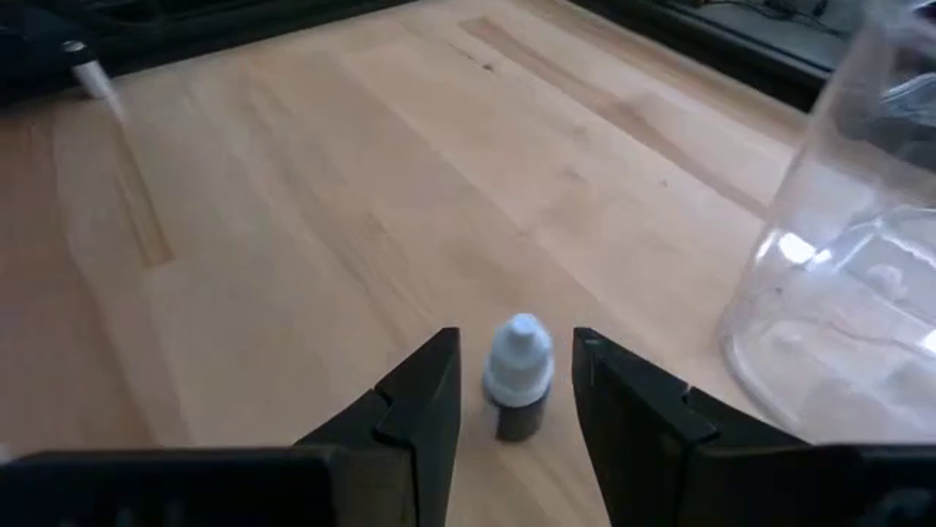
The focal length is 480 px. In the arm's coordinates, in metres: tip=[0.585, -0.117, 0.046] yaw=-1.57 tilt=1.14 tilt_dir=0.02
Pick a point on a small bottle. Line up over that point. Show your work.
Small bottle: pixel (518, 366)
Going straight down, the gripper lands at: (520, 348)
Error right in the image ≈ -0.001 m
Error up in the image ≈ -0.003 m
Image right, in the arm's axes = (cos(yaw), sin(yaw)) = (cos(-1.57), sin(-1.57)) = (0.001, -1.000)
Image up, in the arm's axes = (-sin(yaw), cos(yaw)) = (1.000, 0.001)
Move = error right * image right + error up * image up = -0.001 * (0.001, -1.000) + (-0.003) * (1.000, 0.001) = (-0.003, 0.001) m
Target = tip + move = (0.585, -0.117) + (-0.003, 0.001) = (0.582, -0.116) m
Distance to move = sqrt((-0.003)^2 + 0.001^2) = 0.003 m
Lined up to begin with (within 0.02 m)? 0.003 < 0.02, so yes
